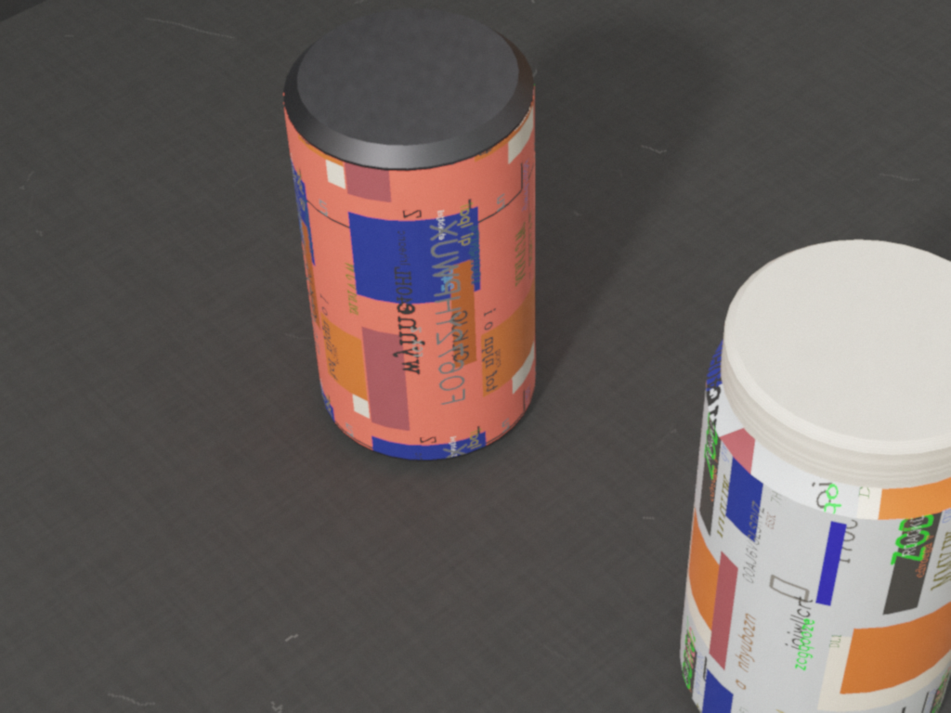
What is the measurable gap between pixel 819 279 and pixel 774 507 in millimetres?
53

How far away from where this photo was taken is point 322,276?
492 mm

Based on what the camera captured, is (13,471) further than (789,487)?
Yes

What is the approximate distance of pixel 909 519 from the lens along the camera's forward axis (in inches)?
14.90

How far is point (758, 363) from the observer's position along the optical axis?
0.383m

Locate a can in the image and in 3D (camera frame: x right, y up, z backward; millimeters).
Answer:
(418,228), at (-15, 33, -463)

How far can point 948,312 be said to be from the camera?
0.392m

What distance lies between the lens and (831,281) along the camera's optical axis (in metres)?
0.399

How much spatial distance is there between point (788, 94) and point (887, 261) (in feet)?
0.853

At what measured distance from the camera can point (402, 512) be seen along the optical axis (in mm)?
523

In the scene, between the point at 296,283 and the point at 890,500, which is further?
the point at 296,283

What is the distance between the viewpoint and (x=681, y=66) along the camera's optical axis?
0.665m

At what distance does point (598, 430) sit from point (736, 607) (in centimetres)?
12.8

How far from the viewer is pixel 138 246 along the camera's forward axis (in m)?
0.605

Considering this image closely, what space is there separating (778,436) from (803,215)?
0.796ft

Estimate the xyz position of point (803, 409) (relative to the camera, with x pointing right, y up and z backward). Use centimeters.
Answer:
(6.8, -1.1, -37.3)

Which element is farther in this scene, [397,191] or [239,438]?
[239,438]

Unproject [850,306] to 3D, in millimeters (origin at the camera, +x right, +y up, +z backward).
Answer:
(82, 11, -394)
